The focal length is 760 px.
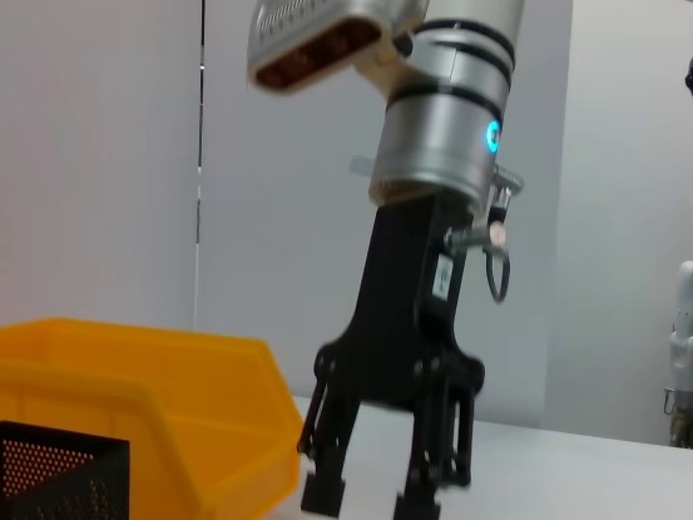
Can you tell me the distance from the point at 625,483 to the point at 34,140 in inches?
21.56

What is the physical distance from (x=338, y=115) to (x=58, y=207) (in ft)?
1.031

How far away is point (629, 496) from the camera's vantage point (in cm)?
59.0

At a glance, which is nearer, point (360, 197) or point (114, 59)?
point (114, 59)

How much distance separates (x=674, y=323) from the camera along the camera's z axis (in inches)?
86.11

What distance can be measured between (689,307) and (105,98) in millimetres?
1852

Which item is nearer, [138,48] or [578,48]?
[138,48]

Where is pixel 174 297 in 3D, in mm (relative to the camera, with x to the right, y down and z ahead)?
(-188, 41, 832)

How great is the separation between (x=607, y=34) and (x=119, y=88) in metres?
1.948

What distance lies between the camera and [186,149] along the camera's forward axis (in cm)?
84.1

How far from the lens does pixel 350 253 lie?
0.821 metres

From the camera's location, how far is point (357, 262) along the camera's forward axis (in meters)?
0.818

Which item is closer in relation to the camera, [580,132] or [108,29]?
[108,29]

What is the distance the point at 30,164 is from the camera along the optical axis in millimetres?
612

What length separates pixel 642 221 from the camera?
231.6 cm

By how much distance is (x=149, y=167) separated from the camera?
774mm

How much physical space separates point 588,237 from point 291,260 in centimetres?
171.8

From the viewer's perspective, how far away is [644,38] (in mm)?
2296

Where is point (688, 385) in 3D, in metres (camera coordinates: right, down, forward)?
(0.933, 0.344, 2.134)

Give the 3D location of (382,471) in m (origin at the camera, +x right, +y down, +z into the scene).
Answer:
(0.029, 0.171, 0.614)

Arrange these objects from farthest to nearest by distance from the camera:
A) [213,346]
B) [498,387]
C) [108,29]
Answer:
[498,387] → [108,29] → [213,346]

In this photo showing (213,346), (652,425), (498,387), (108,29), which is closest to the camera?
(213,346)

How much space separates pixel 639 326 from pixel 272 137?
1796 mm
